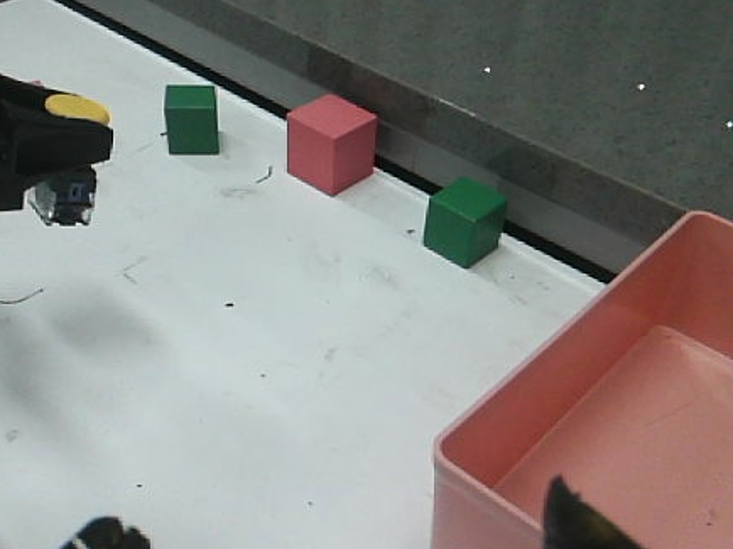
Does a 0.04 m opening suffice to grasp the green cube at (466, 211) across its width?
no
